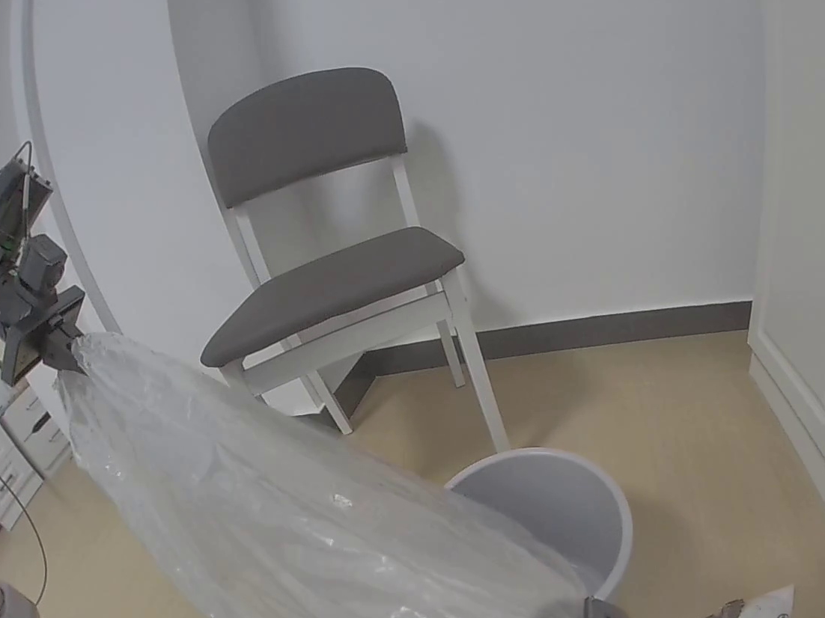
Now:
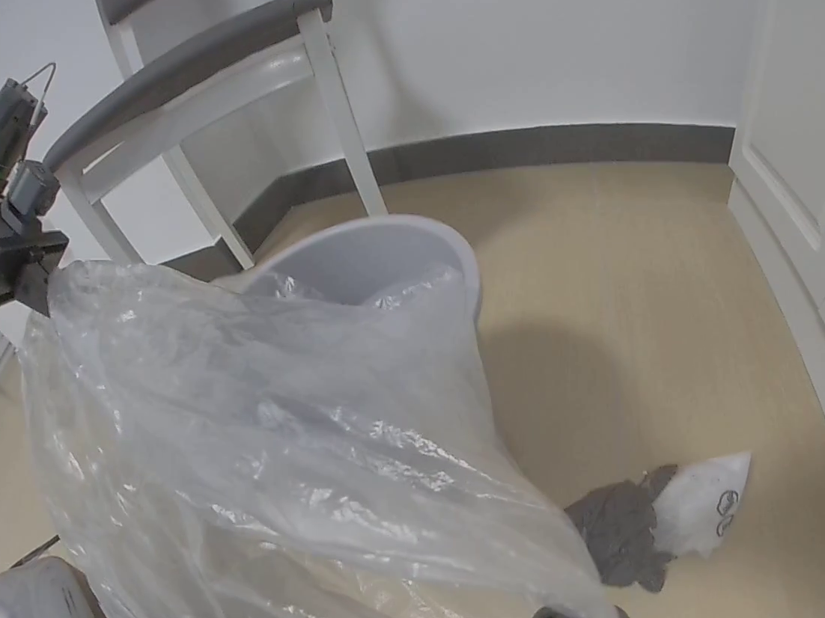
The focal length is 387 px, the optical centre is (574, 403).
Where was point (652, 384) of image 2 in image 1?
[714, 539]
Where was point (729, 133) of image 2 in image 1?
[743, 310]
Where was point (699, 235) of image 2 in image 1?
[731, 404]
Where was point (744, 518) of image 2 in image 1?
out of view
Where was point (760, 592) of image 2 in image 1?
out of view
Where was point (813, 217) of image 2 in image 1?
[820, 398]
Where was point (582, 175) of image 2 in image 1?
[629, 355]
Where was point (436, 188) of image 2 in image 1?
[508, 369]
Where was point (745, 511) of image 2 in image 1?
out of view
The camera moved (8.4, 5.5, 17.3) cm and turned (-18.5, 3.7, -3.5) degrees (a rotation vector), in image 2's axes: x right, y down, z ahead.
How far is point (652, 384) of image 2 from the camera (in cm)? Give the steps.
Match in image 1: (714, 539)
Lens distortion: too large to triangulate
Depth ≈ 46.7 cm
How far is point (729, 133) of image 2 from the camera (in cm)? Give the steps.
Match in image 1: (743, 310)
Lens distortion: too large to triangulate
Depth ≈ 73.0 cm
